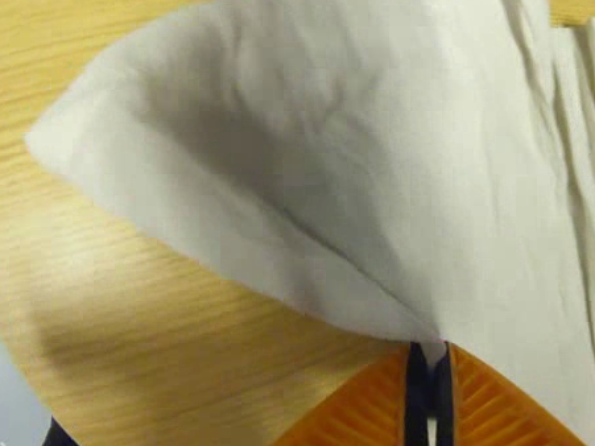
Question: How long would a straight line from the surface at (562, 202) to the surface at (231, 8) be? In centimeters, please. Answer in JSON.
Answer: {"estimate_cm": 19.6}

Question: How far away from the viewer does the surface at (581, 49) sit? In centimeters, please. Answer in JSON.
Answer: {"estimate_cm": 19.1}

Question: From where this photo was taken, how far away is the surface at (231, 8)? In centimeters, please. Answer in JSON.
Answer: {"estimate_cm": 13.6}

